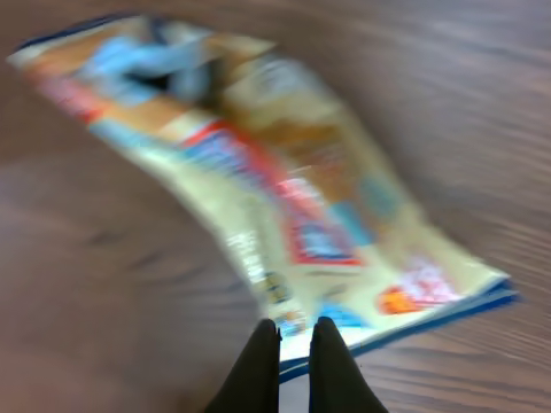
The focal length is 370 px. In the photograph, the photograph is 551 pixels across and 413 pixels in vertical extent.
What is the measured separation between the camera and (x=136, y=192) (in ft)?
0.75

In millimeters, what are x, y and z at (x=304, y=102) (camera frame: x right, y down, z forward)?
(15, -53, 191)

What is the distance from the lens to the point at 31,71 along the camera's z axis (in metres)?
0.22

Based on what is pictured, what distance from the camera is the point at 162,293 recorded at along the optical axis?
0.25 m

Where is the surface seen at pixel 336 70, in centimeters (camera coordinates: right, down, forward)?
(3.1, -6.8, 18.7)

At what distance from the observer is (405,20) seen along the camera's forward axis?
0.17 meters

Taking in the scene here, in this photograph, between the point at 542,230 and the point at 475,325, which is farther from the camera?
the point at 475,325

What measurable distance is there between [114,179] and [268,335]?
7.14 inches

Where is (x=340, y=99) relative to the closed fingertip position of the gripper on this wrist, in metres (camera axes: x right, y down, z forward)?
(0.031, -0.089, 0.096)

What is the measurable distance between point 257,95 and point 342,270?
0.10 meters

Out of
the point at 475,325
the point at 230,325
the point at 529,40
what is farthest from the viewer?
the point at 230,325

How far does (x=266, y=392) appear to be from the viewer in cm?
6.7

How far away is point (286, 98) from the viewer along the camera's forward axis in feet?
0.63

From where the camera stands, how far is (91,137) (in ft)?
0.73

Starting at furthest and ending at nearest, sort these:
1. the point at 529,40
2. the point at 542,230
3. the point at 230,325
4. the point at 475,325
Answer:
the point at 230,325 → the point at 475,325 → the point at 542,230 → the point at 529,40

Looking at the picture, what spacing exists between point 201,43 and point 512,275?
21.0 centimetres

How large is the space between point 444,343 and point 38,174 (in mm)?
274

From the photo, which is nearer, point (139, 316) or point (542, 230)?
point (542, 230)

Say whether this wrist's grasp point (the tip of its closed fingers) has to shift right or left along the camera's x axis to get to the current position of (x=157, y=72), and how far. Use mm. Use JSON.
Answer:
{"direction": "left", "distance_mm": 62}

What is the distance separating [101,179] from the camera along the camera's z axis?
0.758ft

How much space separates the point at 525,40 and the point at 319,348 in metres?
0.18

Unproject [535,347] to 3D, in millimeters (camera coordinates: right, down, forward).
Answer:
(154, 83, 213)

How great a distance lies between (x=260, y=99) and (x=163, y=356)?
0.19 meters

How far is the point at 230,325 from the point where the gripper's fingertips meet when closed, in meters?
0.16

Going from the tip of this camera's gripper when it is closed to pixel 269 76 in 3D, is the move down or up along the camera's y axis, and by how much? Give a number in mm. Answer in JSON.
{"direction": "up", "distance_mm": 100}

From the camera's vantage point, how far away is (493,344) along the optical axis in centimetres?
21.7
